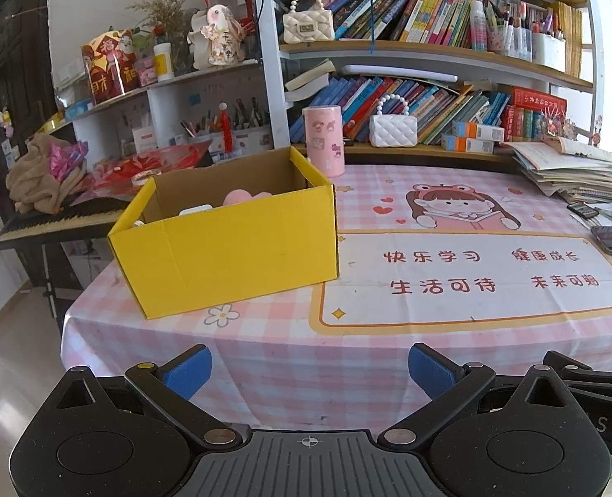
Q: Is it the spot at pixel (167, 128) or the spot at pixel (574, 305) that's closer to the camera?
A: The spot at pixel (574, 305)
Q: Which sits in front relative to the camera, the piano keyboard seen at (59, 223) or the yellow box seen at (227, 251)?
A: The yellow box
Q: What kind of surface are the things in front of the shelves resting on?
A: They are on a table or desk covered with a pink and white checked cloth with cartoon and Chinese text designs.
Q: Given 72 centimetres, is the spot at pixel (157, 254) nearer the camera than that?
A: Yep
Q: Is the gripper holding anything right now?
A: No, nothing
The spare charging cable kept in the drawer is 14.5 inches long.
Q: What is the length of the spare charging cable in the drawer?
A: 14.5 inches
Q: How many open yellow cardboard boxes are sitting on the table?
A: There is one open yellow cardboard box on the table.
